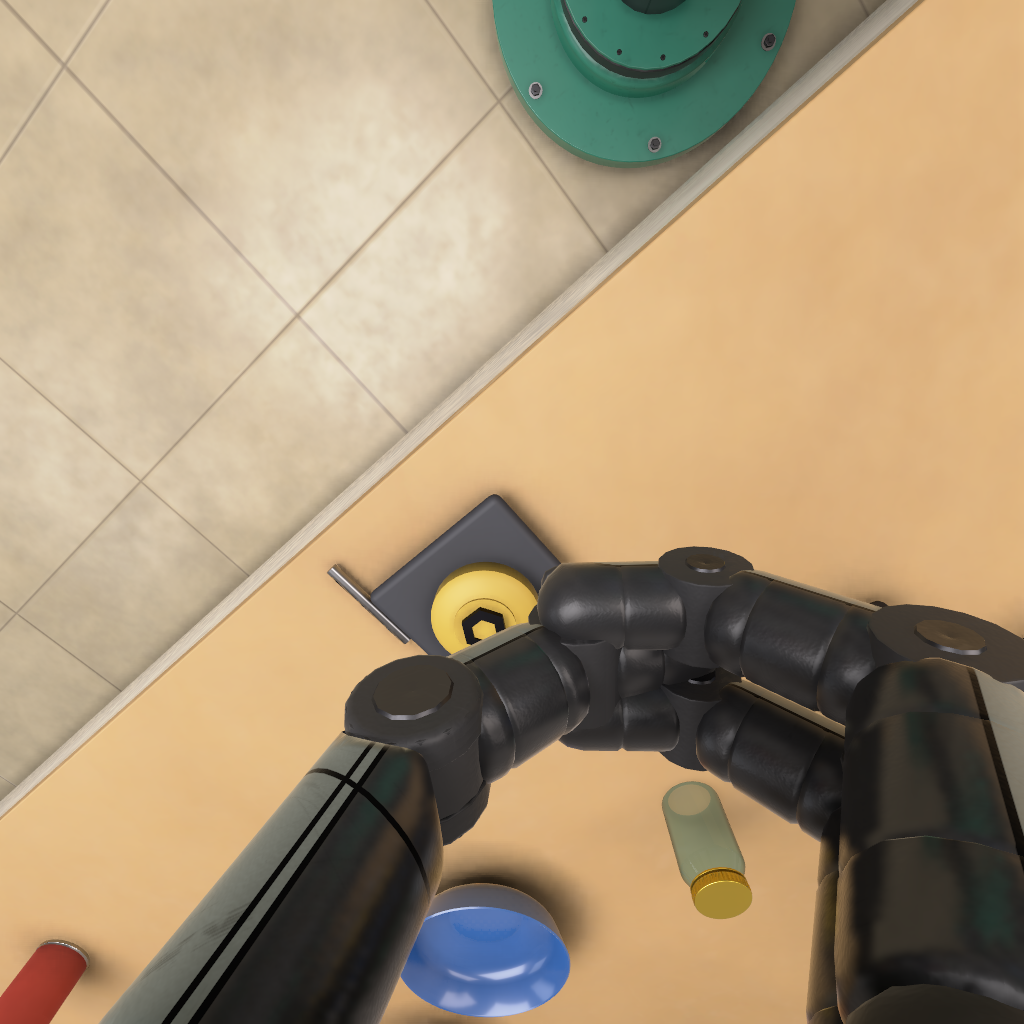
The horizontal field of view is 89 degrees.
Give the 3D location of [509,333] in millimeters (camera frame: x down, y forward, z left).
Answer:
(-401, 1170, 6)

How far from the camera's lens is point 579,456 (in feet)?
1.298

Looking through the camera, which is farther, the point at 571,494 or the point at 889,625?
the point at 571,494

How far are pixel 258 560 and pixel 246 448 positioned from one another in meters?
0.306

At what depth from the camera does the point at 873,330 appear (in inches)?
14.15

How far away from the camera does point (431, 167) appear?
3.479 ft

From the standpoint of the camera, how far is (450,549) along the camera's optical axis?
1.320 ft

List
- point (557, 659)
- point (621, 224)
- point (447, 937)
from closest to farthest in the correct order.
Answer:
point (557, 659), point (447, 937), point (621, 224)

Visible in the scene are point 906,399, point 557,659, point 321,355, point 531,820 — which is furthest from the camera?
point 321,355

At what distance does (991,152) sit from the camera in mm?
322

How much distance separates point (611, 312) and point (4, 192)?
145.2cm

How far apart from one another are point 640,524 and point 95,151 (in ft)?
4.504

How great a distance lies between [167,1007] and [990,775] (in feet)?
0.239

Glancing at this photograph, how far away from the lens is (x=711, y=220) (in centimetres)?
33.8

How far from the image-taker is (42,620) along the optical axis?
1469 millimetres

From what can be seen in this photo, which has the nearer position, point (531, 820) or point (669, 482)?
point (669, 482)

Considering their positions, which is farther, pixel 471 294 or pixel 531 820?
pixel 471 294

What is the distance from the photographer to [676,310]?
358mm

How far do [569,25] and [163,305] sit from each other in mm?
991

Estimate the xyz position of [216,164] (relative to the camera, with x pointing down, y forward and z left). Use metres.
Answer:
(-0.712, 1.067, 0.605)

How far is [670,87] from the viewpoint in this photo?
0.954 m

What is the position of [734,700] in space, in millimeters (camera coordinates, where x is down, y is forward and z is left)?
(33, 92, -39)

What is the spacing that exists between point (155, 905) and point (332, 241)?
114.9cm
